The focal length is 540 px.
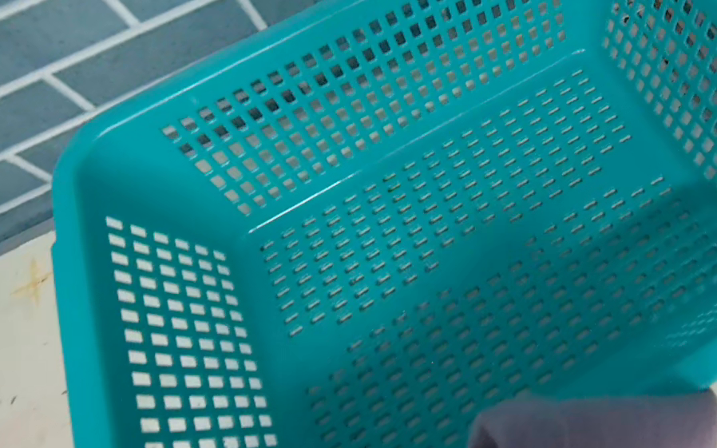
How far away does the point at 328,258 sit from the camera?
0.38 m

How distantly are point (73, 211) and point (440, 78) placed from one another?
21.0cm

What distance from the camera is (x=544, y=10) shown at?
343 mm

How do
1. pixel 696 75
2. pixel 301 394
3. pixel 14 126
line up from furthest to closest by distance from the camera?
pixel 14 126 > pixel 301 394 > pixel 696 75

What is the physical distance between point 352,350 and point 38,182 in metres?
0.28

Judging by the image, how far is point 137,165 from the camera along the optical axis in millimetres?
347

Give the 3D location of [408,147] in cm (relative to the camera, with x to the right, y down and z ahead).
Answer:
(3.8, -5.0, 38.4)

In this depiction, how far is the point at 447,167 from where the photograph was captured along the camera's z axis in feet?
1.22

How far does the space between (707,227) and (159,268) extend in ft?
1.04

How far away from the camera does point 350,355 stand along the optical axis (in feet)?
1.14

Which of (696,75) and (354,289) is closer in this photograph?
(696,75)

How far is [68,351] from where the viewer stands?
284 millimetres

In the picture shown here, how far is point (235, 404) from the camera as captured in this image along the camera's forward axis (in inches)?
12.61

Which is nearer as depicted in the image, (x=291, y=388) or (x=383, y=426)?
(x=383, y=426)

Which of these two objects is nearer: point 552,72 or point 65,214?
point 65,214

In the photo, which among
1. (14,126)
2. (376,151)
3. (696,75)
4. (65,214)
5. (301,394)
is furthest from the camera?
(14,126)

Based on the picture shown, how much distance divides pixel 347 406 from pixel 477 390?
0.08 m

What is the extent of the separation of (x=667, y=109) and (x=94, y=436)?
333mm

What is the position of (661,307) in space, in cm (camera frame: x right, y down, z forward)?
(17.5, 4.7, 28.0)

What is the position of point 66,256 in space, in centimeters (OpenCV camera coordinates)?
(-12.9, 1.3, 30.6)

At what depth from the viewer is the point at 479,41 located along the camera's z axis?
34.6 cm

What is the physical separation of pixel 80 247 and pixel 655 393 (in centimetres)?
26.9

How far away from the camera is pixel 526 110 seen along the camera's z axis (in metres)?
0.37
